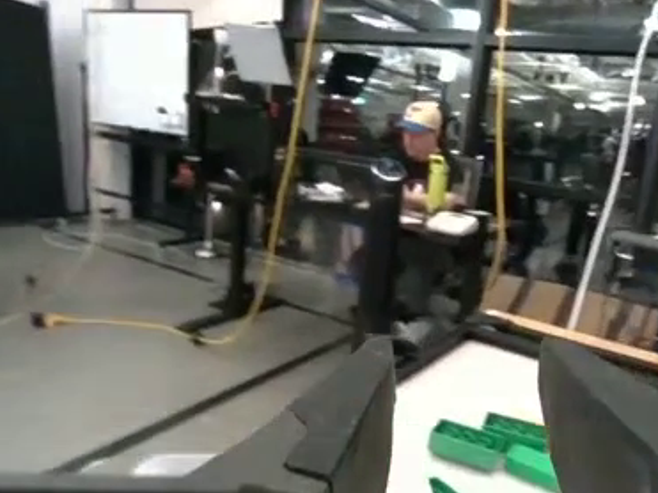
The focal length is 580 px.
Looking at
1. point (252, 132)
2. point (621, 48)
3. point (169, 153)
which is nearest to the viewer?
point (252, 132)

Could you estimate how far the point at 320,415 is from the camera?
7.4 cm

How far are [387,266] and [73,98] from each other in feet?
12.441

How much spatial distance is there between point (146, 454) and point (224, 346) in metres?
0.966

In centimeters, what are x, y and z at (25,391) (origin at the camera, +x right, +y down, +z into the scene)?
(-118.4, 57.3, 238.5)

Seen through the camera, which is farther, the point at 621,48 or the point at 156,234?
the point at 156,234

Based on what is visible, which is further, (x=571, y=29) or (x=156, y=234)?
(x=156, y=234)

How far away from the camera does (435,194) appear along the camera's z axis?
2440 mm

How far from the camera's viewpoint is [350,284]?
400.8cm

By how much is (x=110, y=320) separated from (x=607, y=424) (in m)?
3.350

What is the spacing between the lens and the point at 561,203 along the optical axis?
3577 millimetres

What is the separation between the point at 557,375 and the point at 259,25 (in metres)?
4.092

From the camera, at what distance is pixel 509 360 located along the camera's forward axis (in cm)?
74.3

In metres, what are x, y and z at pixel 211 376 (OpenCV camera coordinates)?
(-0.512, 0.583, 2.613)

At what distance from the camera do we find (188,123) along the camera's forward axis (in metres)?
3.003

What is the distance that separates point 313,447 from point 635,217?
1.173m

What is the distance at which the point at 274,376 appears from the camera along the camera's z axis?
264.8 cm

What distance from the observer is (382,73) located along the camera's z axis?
397.7 centimetres

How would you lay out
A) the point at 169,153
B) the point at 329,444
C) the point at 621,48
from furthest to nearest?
the point at 169,153
the point at 621,48
the point at 329,444

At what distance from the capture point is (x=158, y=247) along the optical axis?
462.5cm

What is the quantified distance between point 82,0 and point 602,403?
552.7 cm

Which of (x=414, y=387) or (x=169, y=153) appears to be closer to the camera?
(x=414, y=387)

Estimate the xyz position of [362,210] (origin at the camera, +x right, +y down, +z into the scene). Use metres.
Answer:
(0.147, -0.150, 2.412)
